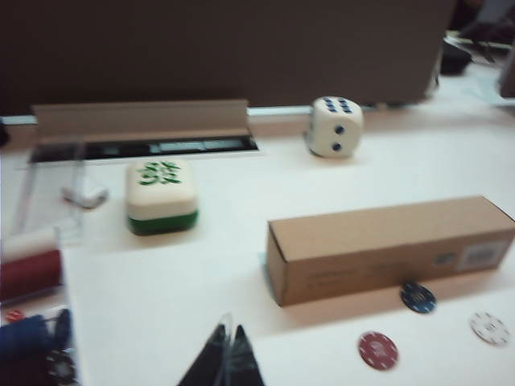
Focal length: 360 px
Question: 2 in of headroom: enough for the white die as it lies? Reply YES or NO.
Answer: NO

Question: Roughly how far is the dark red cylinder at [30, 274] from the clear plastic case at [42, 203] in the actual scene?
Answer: Estimated: 6.6 in.

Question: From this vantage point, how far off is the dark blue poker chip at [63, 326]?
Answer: About 12.7 in from the camera.

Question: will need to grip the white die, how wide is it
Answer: It measures about 3.4 in.

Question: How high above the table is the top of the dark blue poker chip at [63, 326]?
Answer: It reaches 1.4 in.

